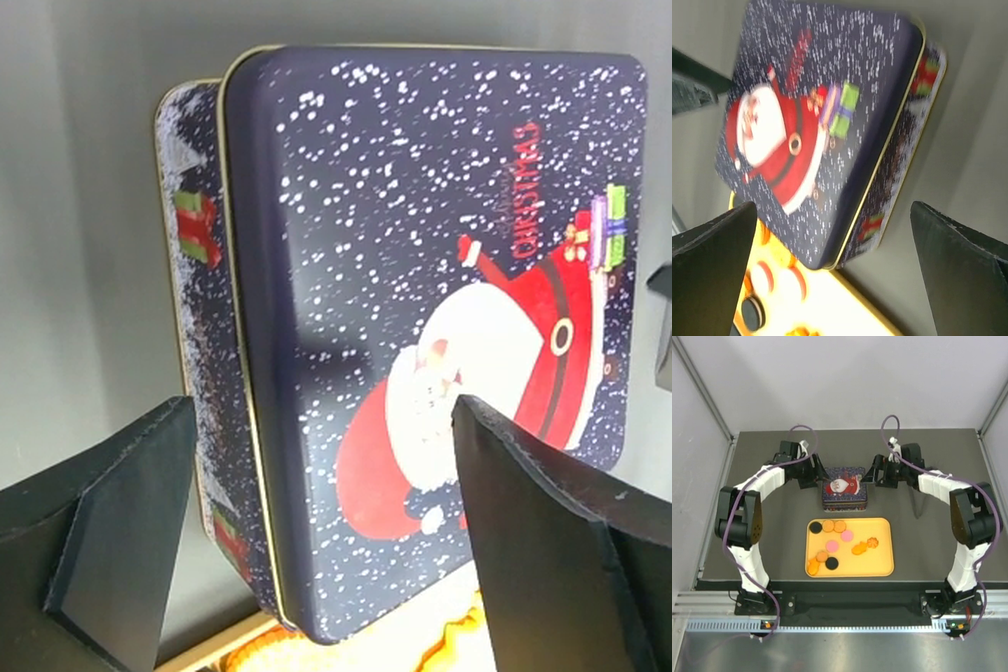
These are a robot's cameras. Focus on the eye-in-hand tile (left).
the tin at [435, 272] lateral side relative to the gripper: right
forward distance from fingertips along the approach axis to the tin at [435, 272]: 3.9 cm
